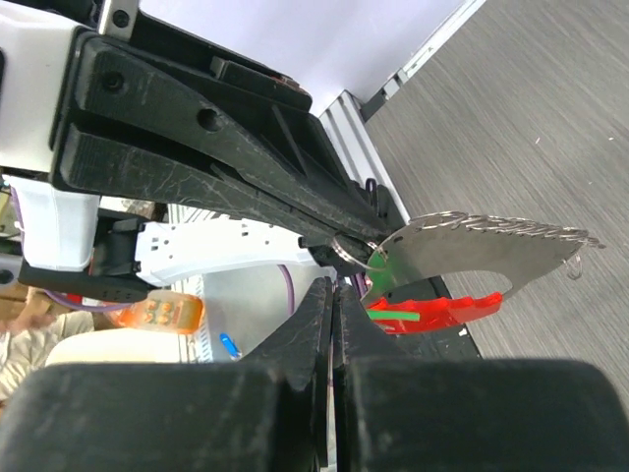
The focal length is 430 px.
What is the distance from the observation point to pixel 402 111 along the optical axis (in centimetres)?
59.5

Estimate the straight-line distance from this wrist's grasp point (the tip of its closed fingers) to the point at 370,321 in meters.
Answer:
0.045

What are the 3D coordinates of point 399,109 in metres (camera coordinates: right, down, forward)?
(0.121, -0.179, 0.598)

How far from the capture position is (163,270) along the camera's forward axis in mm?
470

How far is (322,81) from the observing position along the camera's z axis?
682 mm

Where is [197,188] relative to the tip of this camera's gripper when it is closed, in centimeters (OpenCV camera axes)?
(-5.1, -3.8, 1.7)

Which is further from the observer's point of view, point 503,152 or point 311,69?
point 311,69

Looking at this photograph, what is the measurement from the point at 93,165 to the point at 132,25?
5.1 cm

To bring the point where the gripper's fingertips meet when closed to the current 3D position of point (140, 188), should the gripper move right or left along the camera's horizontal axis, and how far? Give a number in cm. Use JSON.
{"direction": "left", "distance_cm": 7.2}

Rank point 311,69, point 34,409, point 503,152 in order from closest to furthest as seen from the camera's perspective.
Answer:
point 34,409 → point 503,152 → point 311,69

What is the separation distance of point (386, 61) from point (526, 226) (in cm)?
57.8

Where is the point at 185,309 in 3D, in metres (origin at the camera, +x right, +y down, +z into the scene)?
(-0.240, 0.137, 0.809)

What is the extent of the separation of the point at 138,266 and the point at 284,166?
36.0 centimetres

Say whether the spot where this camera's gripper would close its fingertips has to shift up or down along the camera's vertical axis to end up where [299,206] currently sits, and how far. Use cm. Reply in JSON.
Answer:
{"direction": "up", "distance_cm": 3.1}

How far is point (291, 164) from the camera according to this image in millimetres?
177

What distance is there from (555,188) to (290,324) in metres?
0.398

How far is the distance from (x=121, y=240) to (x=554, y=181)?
0.465 metres

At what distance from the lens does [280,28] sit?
59.8 cm

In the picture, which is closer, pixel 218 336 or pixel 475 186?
pixel 475 186

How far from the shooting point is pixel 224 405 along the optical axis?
33 mm

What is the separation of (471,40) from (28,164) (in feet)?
1.750

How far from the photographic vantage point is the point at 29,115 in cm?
15.7

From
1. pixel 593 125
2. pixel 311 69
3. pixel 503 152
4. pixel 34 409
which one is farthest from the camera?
pixel 311 69

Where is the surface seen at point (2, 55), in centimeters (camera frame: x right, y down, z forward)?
(-10.2, -5.9, 14.6)

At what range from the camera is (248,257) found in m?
0.458

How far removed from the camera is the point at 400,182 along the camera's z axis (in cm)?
56.3

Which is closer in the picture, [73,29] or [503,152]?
[73,29]
